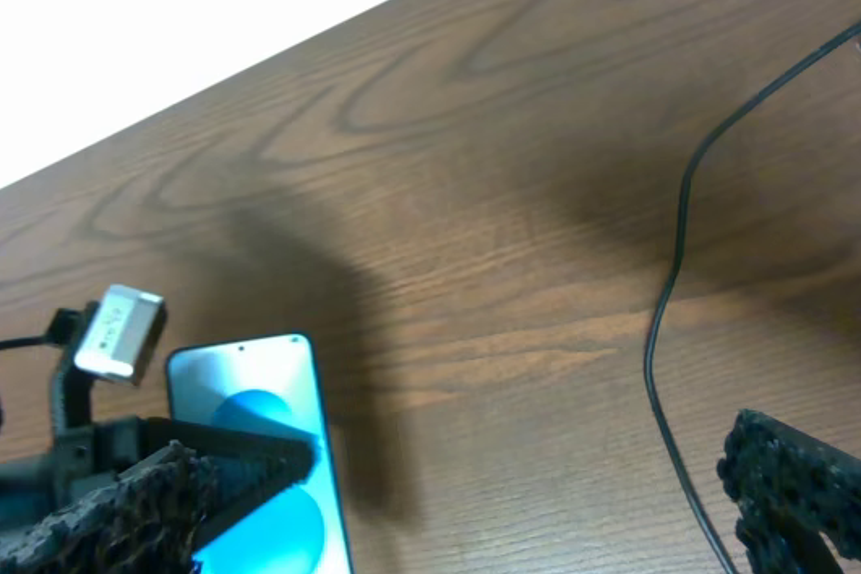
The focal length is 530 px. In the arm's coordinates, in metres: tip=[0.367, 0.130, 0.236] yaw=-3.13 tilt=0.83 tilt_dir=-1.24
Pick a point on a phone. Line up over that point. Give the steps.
Phone: pixel (244, 383)
Going straight down, the gripper lands at: (575, 476)
Error right in the picture ≈ -0.157 m
Error up in the picture ≈ 0.044 m
Picture right, in the arm's axes = (cos(yaw), sin(yaw)) = (cos(-3.13), sin(-3.13)) = (-1.000, -0.012)
Picture up, in the arm's axes = (-sin(yaw), cos(yaw)) = (0.012, -1.000)
Move = error right × picture right + error up × picture up = -0.157 × (-1.000, -0.012) + 0.044 × (0.012, -1.000) = (0.158, -0.042) m
New position = tip + move = (0.367, 0.130) + (0.158, -0.042) = (0.525, 0.088) m
Length of the move = √(0.158² + (-0.042)²) = 0.163 m
Lined up before moving (within 0.02 m)? 0.163 ≥ 0.02, so no
